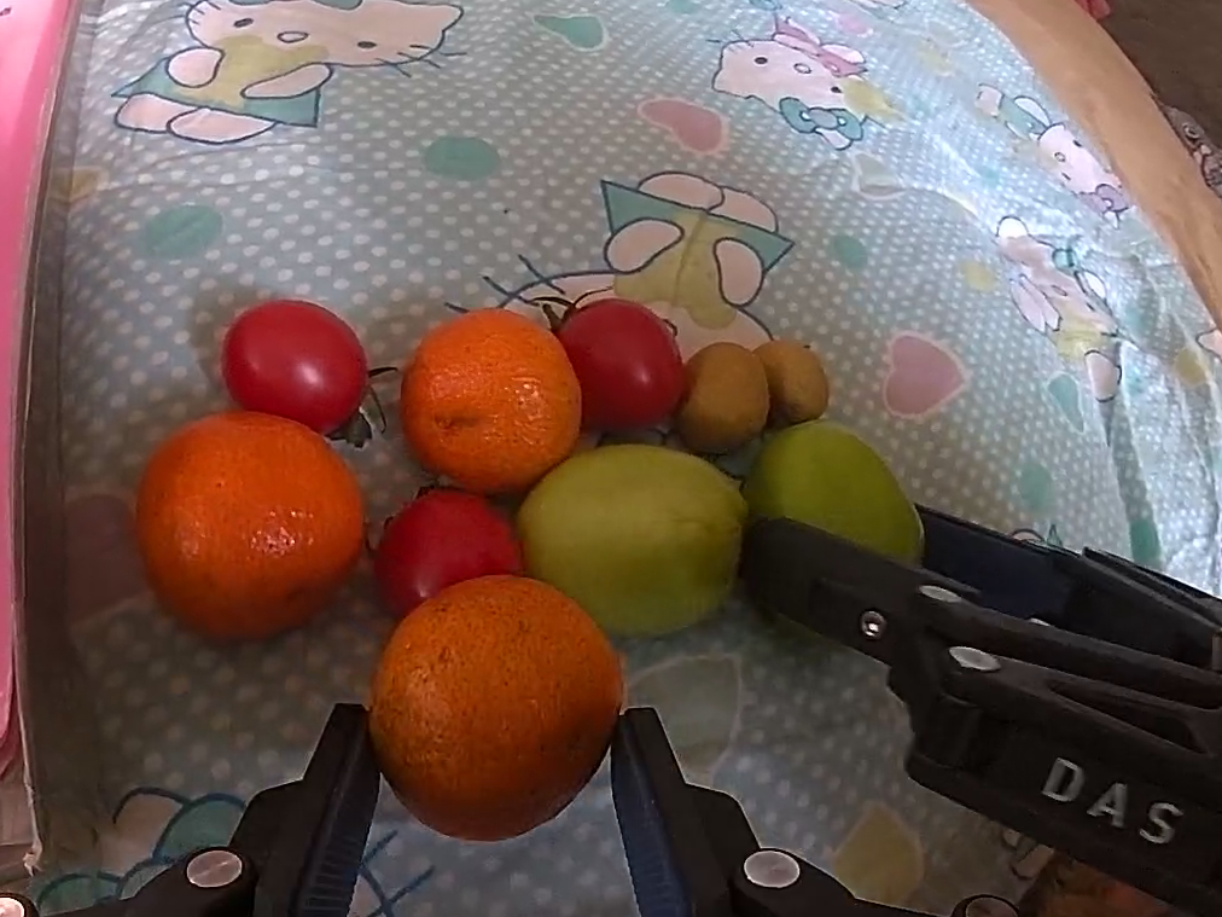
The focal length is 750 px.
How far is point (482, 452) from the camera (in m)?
0.150
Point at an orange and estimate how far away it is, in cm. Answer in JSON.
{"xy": [500, 686], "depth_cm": 10.4}
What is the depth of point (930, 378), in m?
0.207
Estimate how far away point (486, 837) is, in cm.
11.0
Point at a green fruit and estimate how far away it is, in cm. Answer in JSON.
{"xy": [634, 528], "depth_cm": 14.3}
